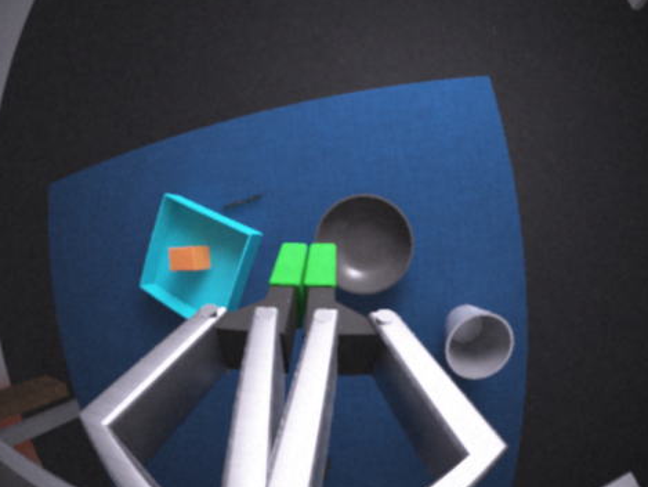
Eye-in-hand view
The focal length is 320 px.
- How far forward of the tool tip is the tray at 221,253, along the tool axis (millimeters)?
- 308 millimeters
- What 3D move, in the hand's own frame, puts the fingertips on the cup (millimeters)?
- Right 199 millimeters / down 229 millimeters / forward 185 millimeters
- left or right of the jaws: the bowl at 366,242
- Right
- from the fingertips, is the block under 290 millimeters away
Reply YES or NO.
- NO
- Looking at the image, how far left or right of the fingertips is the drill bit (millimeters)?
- Left 131 millimeters
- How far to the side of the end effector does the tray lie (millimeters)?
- Left 165 millimeters
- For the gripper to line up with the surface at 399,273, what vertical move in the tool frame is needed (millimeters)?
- Down 144 millimeters
